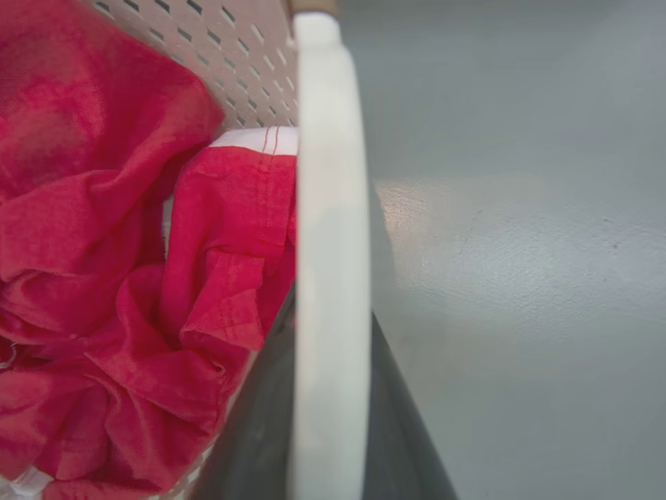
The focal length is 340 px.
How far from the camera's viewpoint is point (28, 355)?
14.4 cm

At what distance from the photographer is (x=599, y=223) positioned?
191 millimetres

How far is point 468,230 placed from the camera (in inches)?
8.15

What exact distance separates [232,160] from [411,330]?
0.450ft

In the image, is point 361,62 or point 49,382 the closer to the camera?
point 49,382

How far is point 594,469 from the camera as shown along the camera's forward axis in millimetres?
173

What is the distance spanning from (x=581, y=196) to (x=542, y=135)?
4.1 centimetres

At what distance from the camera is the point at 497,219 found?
204 mm

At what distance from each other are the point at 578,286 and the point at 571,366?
4.6cm

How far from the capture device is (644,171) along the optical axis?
187mm

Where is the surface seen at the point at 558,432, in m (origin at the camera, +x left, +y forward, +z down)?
(-0.128, 0.183, 0.104)

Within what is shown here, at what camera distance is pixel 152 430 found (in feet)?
0.43

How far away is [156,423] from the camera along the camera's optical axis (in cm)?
13.3

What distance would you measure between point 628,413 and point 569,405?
1.18 inches

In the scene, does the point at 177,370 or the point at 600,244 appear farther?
the point at 600,244

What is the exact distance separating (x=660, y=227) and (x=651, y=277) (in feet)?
0.09

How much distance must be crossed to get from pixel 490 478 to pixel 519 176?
0.579 feet

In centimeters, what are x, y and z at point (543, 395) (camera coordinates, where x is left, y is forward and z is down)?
(-12.2, 18.9, 8.4)

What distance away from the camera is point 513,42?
0.693 feet

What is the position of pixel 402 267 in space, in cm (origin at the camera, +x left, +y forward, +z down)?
(-4.3, 21.0, 1.1)
